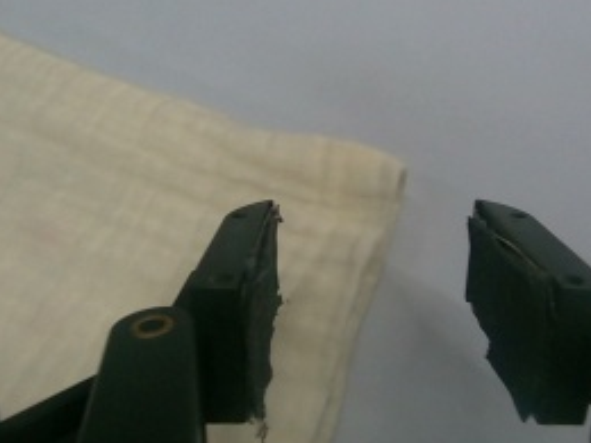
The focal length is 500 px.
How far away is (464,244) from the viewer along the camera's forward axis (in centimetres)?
13.4

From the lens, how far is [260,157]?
5.92 inches

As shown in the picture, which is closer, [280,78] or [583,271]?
[583,271]

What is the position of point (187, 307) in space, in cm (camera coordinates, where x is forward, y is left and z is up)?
(7.3, 1.5, -1.2)

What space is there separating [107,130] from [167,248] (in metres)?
0.048

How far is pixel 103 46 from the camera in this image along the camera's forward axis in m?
0.178

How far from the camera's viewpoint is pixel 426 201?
0.141 meters

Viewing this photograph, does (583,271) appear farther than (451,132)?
No

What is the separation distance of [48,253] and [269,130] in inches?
2.83

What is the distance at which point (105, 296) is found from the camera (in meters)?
0.135

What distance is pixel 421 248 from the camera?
0.440 feet

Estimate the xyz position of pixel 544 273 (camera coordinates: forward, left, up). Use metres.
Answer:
(0.071, -0.037, -0.008)

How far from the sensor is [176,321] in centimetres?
7.0

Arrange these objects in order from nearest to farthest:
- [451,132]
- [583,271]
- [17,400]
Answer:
[583,271] < [17,400] < [451,132]

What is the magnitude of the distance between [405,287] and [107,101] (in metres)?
0.113

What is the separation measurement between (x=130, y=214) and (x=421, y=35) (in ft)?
0.381

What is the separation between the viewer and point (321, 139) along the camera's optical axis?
150mm

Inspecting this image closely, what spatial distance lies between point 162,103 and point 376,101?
0.229 feet

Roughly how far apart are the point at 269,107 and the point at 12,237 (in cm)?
8.4

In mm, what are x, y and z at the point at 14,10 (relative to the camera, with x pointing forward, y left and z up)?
(189, 104, 79)

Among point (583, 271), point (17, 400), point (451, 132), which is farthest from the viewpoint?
point (451, 132)

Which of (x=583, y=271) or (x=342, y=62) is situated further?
(x=342, y=62)

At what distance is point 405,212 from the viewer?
0.138 metres
